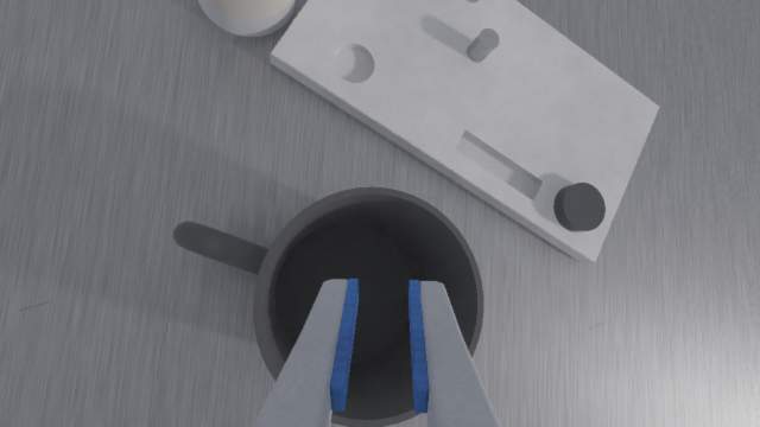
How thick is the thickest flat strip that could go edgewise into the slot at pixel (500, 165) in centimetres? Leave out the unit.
1.3

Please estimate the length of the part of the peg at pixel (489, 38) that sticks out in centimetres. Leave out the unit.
1.5

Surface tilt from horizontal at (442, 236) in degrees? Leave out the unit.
88

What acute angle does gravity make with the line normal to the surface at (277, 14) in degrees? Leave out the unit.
89

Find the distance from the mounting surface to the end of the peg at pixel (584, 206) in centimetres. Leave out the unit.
0.8

